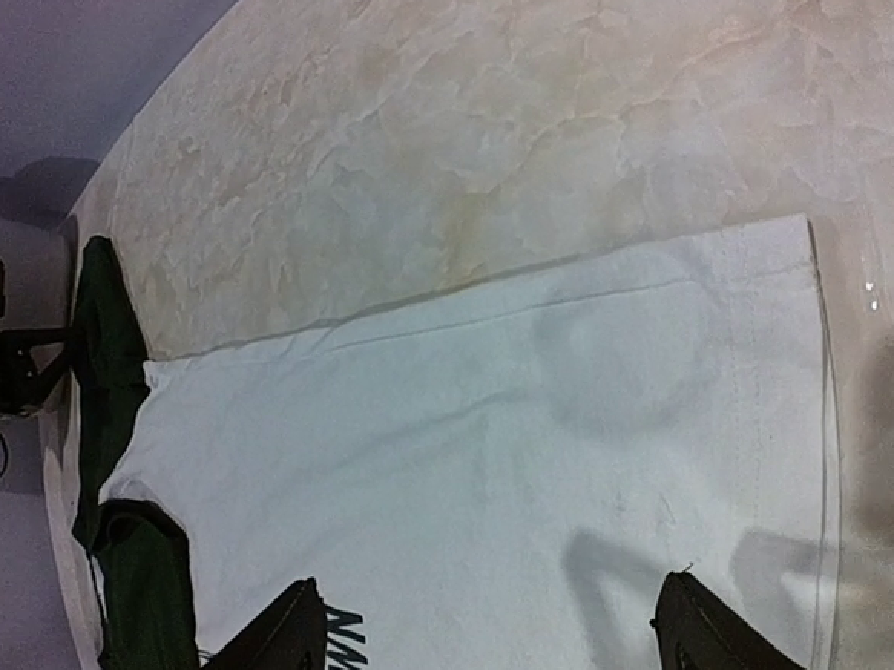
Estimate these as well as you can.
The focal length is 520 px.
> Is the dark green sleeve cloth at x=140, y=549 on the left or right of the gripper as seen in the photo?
Left.
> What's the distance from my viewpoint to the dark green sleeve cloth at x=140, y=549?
31.4 cm.
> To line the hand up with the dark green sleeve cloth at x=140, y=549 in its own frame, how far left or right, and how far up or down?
Left by 26.1 cm, then down by 18.8 cm.
